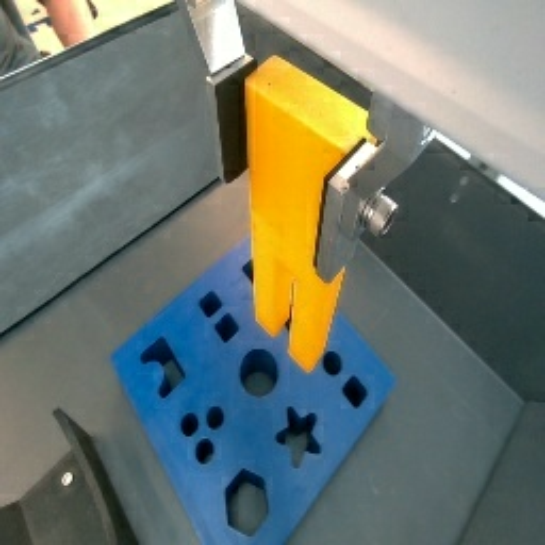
| the spot at pixel <130, 28> camera depth | 496 millimetres. |
| range to the spot at pixel <169, 137> | 521 millimetres. |
| which farther the spot at pixel <458, 103> or the spot at pixel <365, 403> | The spot at pixel <365, 403>. |
| the spot at pixel <201, 279> observed depth | 417 millimetres. |
| the spot at pixel <411, 529> camera depth | 345 millimetres. |
